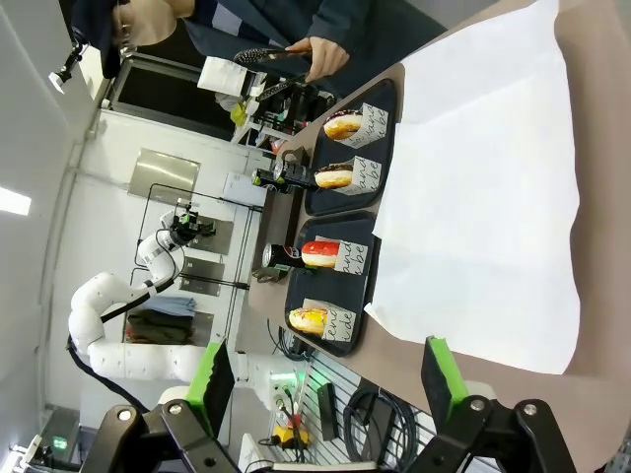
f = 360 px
Report the depth value at the point at (93, 164).
A) 1.88 m
B) 3.54 m
C) 1.00 m
-> B
Report the depth value at the white paper at (482, 196).
A) 0.19 m
B) 0.09 m
C) 0.38 m
-> C
Report the depth value at the point at (491, 380).
A) 0.33 m
B) 0.69 m
C) 2.98 m
D) 1.43 m
-> A
Report the depth value at the point at (373, 25).
A) 0.69 m
B) 0.37 m
-> A
